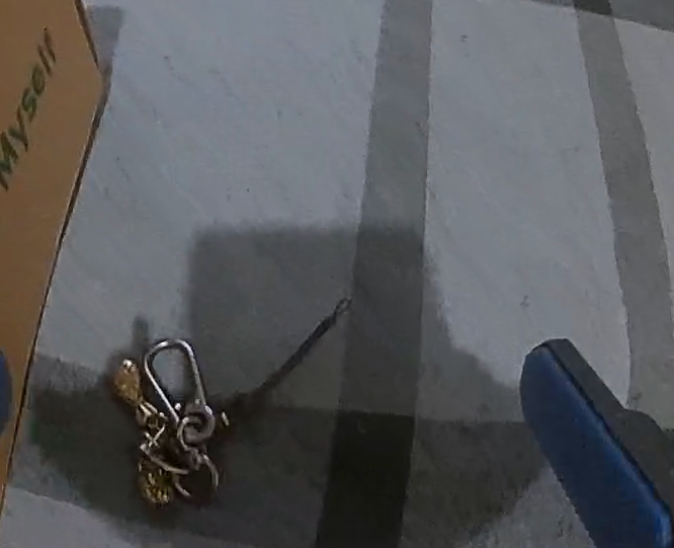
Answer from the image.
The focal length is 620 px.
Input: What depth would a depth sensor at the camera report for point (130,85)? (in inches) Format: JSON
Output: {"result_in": 11.1}
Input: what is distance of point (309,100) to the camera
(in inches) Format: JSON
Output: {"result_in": 11.2}
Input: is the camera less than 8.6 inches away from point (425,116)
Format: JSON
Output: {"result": false}
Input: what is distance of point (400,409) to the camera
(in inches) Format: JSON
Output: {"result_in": 8.8}
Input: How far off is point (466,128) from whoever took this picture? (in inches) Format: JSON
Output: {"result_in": 11.1}
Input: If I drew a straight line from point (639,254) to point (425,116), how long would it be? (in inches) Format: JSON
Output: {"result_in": 4.7}
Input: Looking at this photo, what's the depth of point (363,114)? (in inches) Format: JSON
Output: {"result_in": 11.1}
